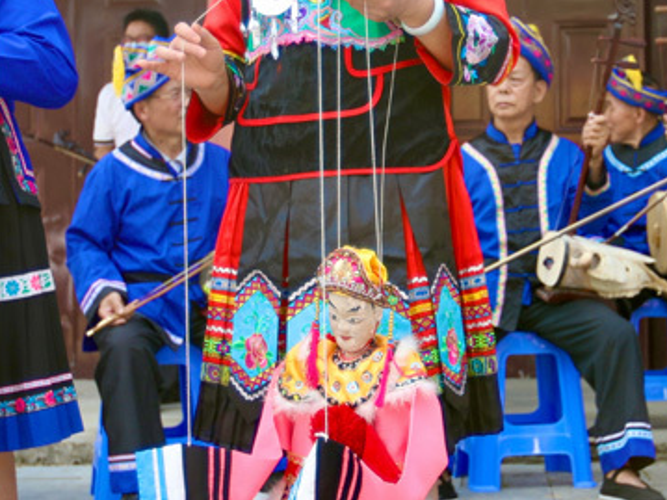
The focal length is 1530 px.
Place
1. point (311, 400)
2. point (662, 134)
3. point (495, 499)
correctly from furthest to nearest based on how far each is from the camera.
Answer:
point (662, 134) → point (495, 499) → point (311, 400)

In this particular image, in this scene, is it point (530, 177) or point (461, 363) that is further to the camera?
point (530, 177)

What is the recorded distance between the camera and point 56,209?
347 inches

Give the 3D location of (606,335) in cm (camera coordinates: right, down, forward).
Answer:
(96, 30, 532)

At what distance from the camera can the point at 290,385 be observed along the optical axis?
2539mm

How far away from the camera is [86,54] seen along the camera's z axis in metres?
8.74

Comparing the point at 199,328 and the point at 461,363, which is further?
the point at 199,328

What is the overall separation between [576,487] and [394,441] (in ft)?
10.2

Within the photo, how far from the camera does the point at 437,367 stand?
261 centimetres

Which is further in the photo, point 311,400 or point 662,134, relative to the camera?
point 662,134

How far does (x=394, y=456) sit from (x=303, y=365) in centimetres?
21

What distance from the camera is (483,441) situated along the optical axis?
5391 mm

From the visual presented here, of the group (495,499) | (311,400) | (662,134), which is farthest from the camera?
(662,134)

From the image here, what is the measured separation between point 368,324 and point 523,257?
10.4 feet

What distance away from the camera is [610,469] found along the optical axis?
17.1ft

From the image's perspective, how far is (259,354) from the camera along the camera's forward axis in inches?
106

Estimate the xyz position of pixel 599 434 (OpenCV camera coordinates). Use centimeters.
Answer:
(92, 63, 525)

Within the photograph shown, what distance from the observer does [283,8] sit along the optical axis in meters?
2.68

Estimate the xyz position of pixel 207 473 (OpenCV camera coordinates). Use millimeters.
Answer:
(-202, 359, 2497)

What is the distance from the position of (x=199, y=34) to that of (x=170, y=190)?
9.11 feet

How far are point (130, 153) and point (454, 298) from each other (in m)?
2.99

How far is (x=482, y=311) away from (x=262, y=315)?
15.6 inches

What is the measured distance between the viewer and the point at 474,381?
275 centimetres
